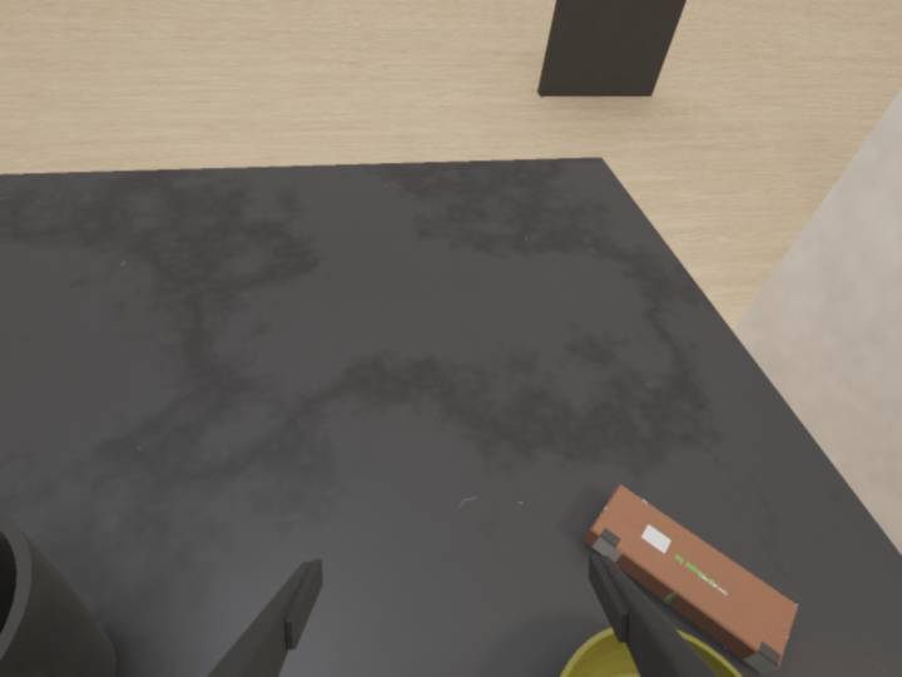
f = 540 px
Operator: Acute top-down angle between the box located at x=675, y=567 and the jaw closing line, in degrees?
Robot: 40 deg
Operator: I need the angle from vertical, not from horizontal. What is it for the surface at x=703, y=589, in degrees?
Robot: 90 deg
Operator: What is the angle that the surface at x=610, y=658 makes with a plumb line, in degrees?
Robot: 41 deg
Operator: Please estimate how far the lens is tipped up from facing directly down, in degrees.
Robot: 43 deg
